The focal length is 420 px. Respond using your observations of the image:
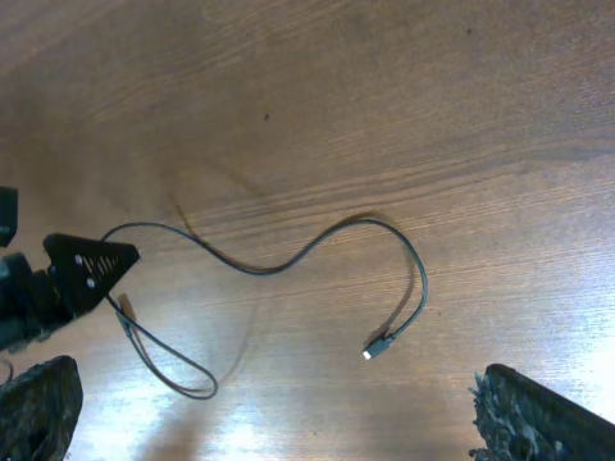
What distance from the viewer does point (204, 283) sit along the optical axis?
1.527 ft

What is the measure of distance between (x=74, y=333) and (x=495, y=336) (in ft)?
1.690

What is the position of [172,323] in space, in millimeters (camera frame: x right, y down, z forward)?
(-163, 112, 491)

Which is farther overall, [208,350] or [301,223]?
[208,350]

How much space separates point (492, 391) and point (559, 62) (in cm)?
32.1

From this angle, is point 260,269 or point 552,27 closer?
point 552,27

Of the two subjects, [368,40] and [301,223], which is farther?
[301,223]

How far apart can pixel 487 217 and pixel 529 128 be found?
7.7 cm

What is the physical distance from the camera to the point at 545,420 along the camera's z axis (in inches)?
2.93

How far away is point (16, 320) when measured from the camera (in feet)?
0.955

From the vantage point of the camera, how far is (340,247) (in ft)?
1.337

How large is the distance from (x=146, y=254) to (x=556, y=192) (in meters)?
0.417

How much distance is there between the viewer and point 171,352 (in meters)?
0.501

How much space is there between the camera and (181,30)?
41.1cm

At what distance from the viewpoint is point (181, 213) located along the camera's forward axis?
1.492 feet

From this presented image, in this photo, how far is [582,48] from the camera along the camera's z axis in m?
0.318

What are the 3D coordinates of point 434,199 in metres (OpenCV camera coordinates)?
(0.111, -0.028, 0.372)

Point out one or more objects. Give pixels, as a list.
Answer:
- cable (319, 240)
